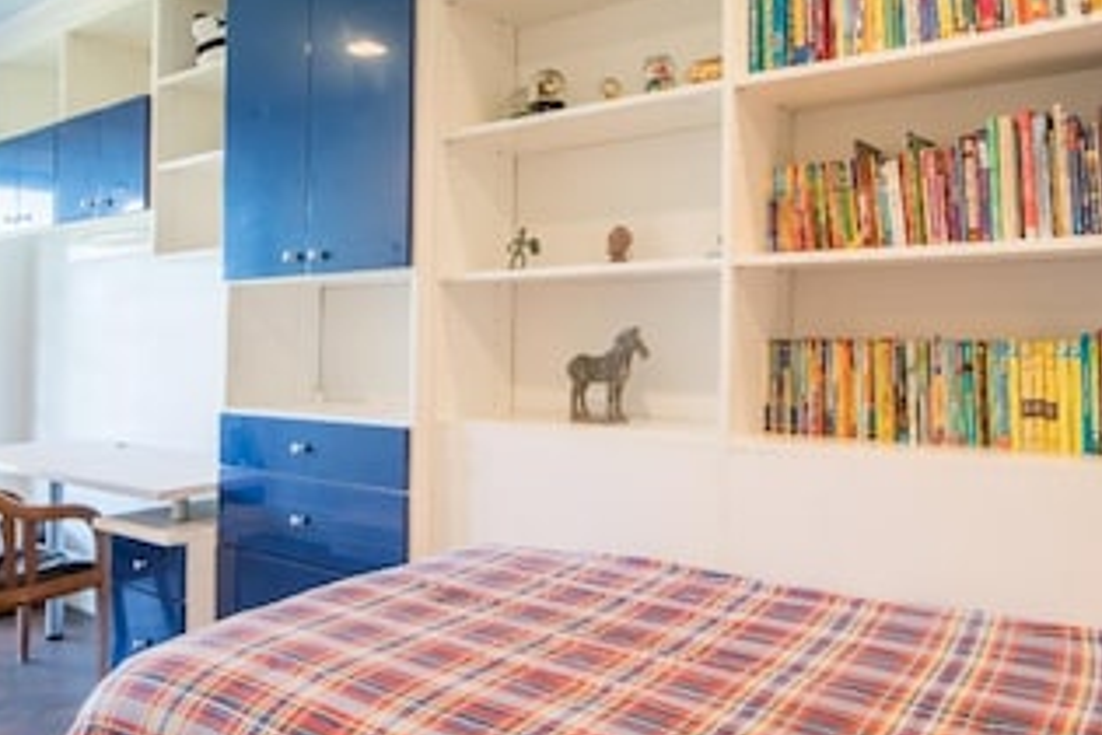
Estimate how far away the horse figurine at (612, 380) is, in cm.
223.0
